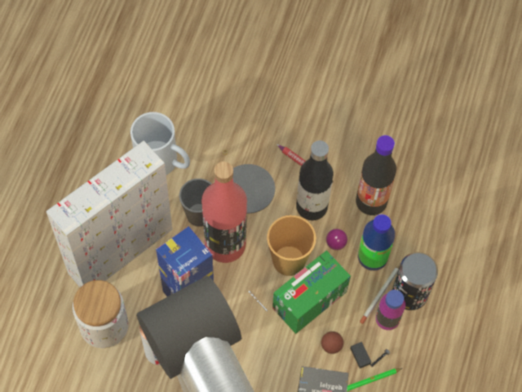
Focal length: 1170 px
Say the depth of the bottle near (315, 184). (Unit: metres) A rough figure will do. Digits only.
=> 2.0
camera to the coaster near (254, 186) distance pls
(Unit: metres) A rough figure will do. Digits only.
=> 2.2
How far apart are the coaster near (254, 186) and the ball near (336, 239) in real space, point to point in metres? A rough figure will do. Digits only.
=> 0.2
